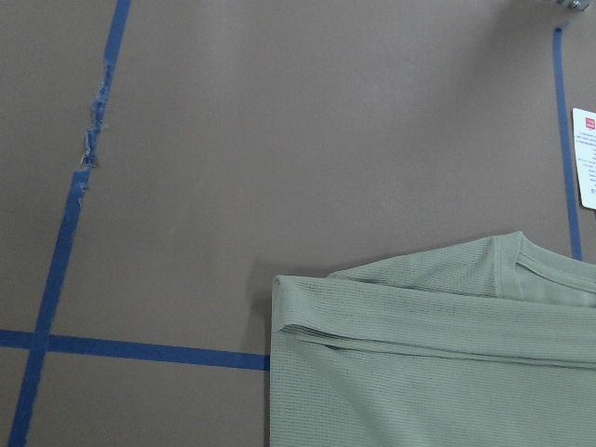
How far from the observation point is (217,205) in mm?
310

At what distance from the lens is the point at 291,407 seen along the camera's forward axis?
0.938 ft

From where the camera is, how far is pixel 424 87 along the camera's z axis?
37.6 centimetres

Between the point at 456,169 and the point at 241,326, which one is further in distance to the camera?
the point at 456,169

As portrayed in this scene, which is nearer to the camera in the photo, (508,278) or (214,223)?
(214,223)

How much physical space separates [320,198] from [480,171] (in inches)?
5.65

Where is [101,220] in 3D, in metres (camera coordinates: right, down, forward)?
(-0.132, -0.004, 0.290)

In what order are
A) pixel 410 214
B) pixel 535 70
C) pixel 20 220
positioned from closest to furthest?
pixel 20 220 → pixel 410 214 → pixel 535 70

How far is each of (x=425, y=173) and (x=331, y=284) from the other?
0.406 ft

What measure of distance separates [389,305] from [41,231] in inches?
9.54

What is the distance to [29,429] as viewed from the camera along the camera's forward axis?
251mm

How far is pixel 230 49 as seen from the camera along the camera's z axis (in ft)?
1.13

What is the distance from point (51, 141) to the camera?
296 millimetres

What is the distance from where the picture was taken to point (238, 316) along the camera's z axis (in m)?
0.29

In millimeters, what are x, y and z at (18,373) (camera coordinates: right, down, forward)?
(-167, 88, 257)

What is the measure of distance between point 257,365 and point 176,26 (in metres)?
0.26

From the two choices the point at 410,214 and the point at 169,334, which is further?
the point at 410,214

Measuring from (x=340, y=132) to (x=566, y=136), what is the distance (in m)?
0.22

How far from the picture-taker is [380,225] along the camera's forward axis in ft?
1.09

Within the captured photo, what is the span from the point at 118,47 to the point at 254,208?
0.522 ft

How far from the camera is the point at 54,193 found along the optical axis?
287mm

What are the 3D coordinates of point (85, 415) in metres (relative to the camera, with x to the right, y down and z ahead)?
(-0.128, 0.114, 0.259)

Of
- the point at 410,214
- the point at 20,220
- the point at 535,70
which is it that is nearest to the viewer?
the point at 20,220
